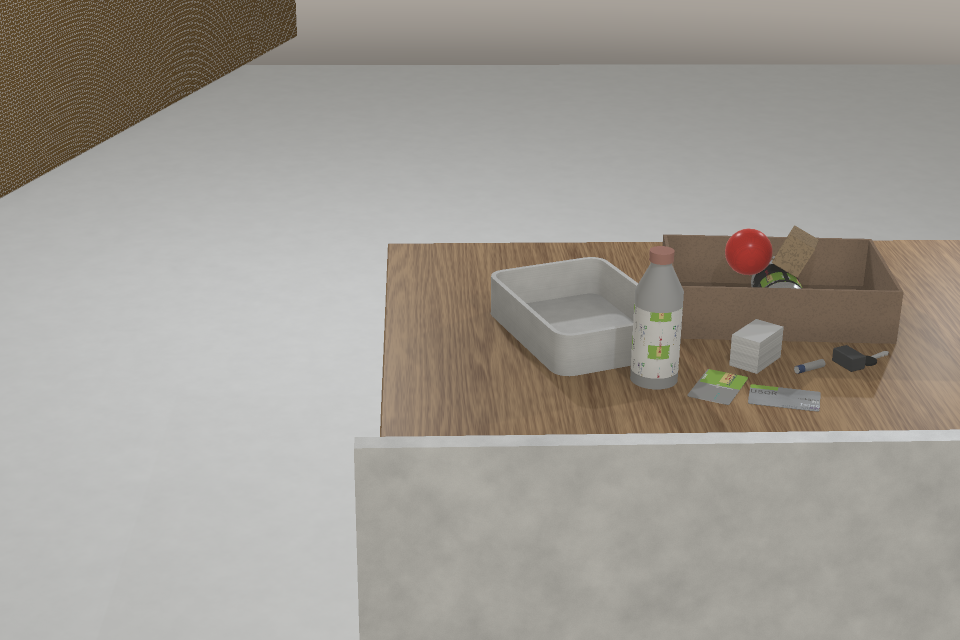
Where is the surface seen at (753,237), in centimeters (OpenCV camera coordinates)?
(37.5, -11.3, 197.2)

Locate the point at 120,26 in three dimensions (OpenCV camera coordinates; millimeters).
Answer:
(-1313, -1072, 5250)

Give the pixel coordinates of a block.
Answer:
(849,358)

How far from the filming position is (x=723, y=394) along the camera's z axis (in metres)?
1.78

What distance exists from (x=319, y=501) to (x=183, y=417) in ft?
1.65

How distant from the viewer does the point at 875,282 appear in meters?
2.03

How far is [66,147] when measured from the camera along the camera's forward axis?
5.00 meters

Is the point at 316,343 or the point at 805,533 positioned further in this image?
the point at 316,343

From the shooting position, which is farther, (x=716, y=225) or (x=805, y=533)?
(x=716, y=225)

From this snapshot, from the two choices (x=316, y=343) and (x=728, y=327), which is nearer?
(x=728, y=327)

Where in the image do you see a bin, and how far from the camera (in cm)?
(569, 310), 200.9 cm

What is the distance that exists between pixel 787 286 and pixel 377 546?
87.2cm

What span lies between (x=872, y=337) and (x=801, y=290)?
120mm

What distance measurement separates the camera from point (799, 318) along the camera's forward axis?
191.5cm

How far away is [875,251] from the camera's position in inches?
80.02

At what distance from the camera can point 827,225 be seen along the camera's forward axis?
449.0 cm

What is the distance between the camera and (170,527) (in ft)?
9.34

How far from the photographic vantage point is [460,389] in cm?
178.7

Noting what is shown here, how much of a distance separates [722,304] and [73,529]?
152.0cm
